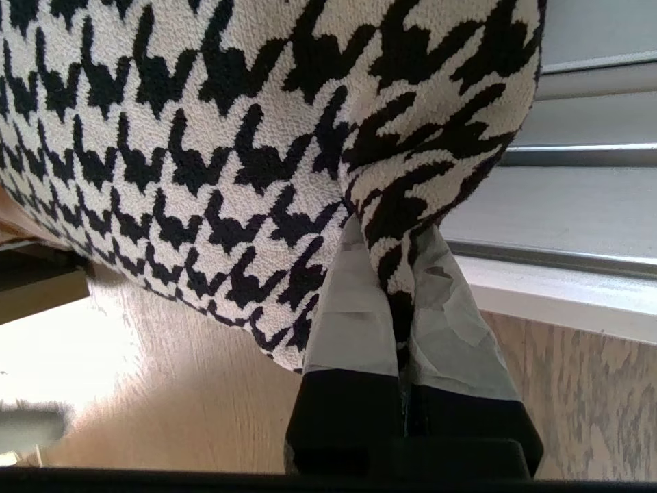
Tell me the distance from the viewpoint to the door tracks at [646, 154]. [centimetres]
20.4 cm

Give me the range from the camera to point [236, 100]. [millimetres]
146 mm

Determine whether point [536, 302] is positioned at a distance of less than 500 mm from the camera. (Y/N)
Y

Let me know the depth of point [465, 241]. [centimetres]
27.4 cm

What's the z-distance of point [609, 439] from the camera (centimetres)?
25.2 cm

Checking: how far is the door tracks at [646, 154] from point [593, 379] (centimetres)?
13.0 cm

